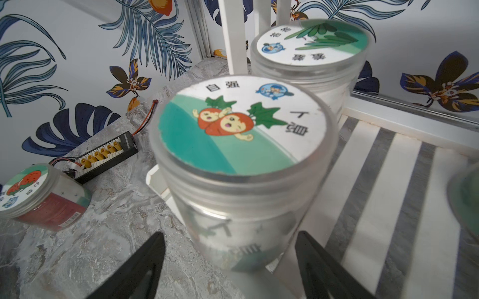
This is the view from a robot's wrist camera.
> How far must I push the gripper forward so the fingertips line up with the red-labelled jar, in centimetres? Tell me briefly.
Roughly 13.2 centimeters.
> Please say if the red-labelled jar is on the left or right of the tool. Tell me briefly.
The red-labelled jar? left.
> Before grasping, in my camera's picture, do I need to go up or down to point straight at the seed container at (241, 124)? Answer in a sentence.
Move the hand up.
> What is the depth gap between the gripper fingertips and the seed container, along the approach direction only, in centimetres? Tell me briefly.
Around 1.4 centimeters forward.
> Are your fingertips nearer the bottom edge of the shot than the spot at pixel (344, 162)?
Yes.
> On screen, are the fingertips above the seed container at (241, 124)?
No.
